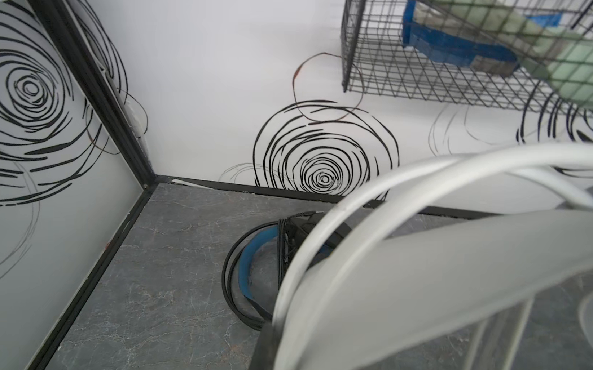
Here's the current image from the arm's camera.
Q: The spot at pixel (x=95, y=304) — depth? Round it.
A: Estimated at 37 centimeters.
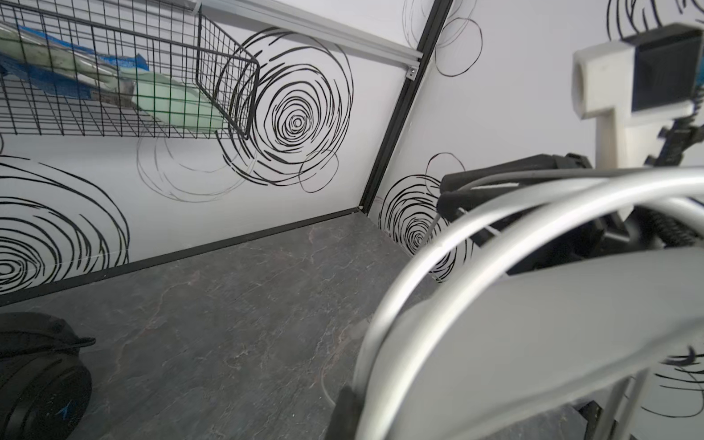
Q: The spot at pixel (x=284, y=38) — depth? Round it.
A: Estimated at 53 centimeters.
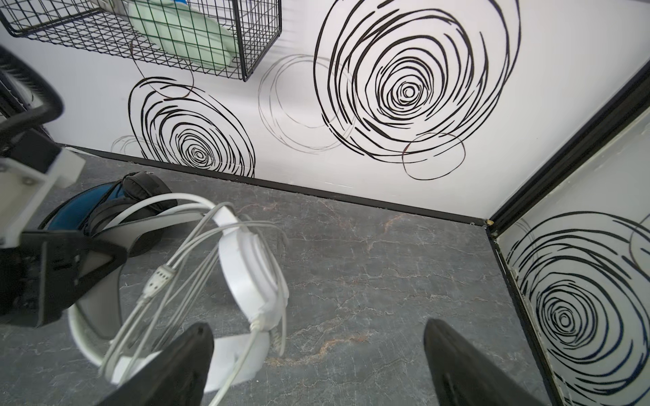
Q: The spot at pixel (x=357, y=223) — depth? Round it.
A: Estimated at 51 centimeters.
